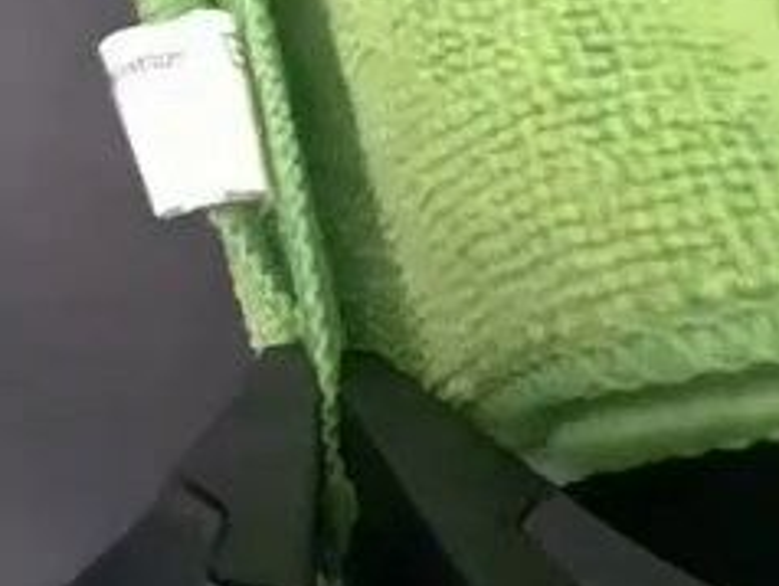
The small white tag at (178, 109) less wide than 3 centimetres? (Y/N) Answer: Y
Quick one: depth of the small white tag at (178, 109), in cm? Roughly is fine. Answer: I'd estimate 11 centimetres.
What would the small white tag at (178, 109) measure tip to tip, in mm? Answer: Maybe 21 millimetres.
